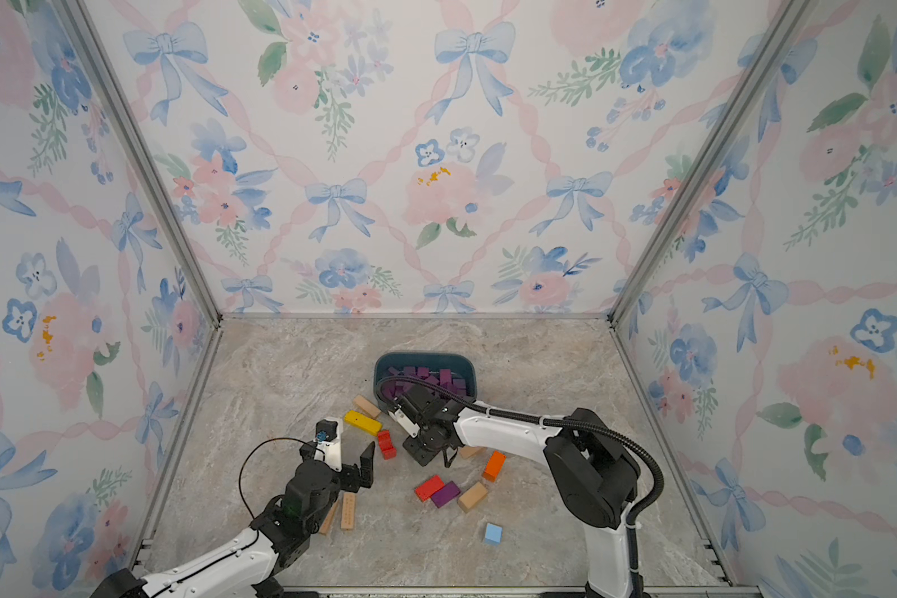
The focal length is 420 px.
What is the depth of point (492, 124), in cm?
86.3
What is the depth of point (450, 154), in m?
0.913
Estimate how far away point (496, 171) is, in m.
0.941
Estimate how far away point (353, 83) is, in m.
0.808
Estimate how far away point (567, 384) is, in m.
1.082
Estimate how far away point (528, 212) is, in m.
1.018
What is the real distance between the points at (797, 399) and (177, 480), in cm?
119.0
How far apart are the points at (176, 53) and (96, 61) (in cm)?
13.6
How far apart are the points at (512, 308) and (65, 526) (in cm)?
114.7
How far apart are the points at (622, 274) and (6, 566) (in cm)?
139.9
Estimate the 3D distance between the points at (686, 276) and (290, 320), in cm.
101.3
